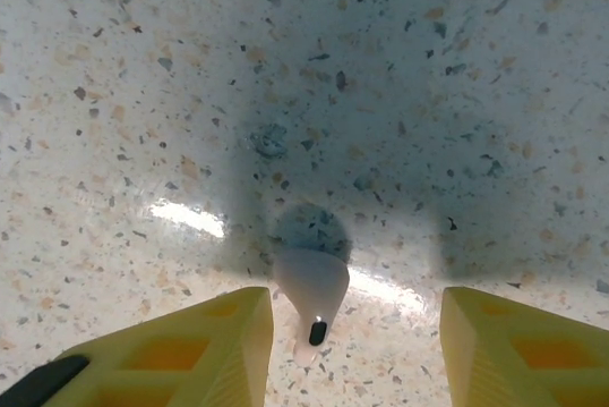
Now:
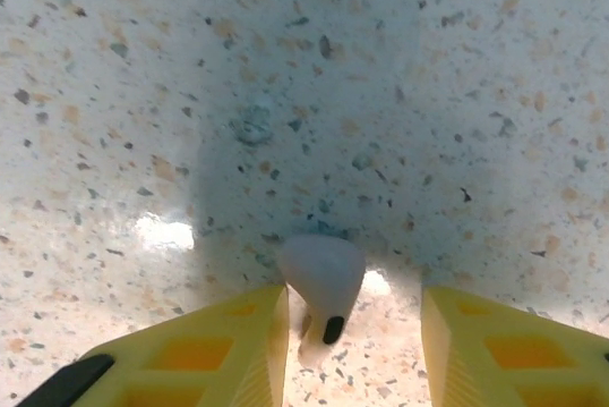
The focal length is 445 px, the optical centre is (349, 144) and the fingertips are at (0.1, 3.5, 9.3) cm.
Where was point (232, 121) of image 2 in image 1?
[253, 135]
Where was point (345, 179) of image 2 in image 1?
[346, 197]
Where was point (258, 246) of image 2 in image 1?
[263, 245]
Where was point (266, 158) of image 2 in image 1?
[279, 169]
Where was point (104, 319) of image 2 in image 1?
[123, 291]
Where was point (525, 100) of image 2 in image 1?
[514, 147]
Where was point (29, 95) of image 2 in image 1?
[86, 93]
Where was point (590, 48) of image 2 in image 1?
[577, 107]
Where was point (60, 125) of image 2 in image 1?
[108, 120]
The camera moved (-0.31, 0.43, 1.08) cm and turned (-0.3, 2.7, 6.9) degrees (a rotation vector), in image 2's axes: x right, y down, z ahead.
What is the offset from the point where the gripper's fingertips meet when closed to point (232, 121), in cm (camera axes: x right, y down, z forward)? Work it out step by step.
Match in image 1: (253, 135)
Lens distortion: small
Without the rotation = (253, 135) rotated by (0.3, -2.7, -6.9) degrees = (230, 146)
Disparity in y = 146 − 121 = 25 px
Pixels from centre = 146 − 144 = 2 px
Depth = (focal length × move down − pixels from centre × move ahead) ÷ disparity = (445 × 0.43 − 2 × 1.08) ÷ 25 = (191.35 − 2.16) ÷ 25 = 189.19 ÷ 25 = 7.6 cm
Right of the camera = (x − centre x) × depth ÷ focal length = (232 − 349) × 7.6 ÷ 445 = -2.0 cm
Down from the camera = (y − centre y) × depth ÷ focal length = (121 − 144) × 7.6 ÷ 445 = -0.4 cm
Offset = (right, down, depth) − fingertips = (-2.0, -0.4, 7.6) − (0.1, 3.5, 9.3) = (-2.1, -3.9, -1.7) cm
Would closing now pinch that exact spot? no
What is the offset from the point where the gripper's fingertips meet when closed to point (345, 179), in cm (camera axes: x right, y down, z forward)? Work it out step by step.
Match in image 1: (346, 197)
Lens distortion: small
Without the rotation = (346, 197) rotated by (0.3, -2.7, -6.9) degrees = (331, 196)
Disparity in y = 196 − 179 = 17 px
Pixels from centre = 196 − 144 = 52 px
Depth = (focal length × move down − pixels from centre × move ahead) ÷ disparity = (445 × 0.43 − 52 × 1.08) ÷ 17 = (191.35 − 56.16) ÷ 17 = 135.19 ÷ 17 = 8.0 cm
Right of the camera = (x − centre x) × depth ÷ focal length = (345 − 349) × 8.0 ÷ 445 = -0.1 cm
Down from the camera = (y − centre y) × depth ÷ focal length = (179 − 144) × 8.0 ÷ 445 = 0.6 cm
Offset = (right, down, depth) − fingertips = (-0.1, 0.6, 8.0) − (0.1, 3.5, 9.3) = (-0.2, -2.9, -1.3) cm
Would closing now pinch that exact spot? no
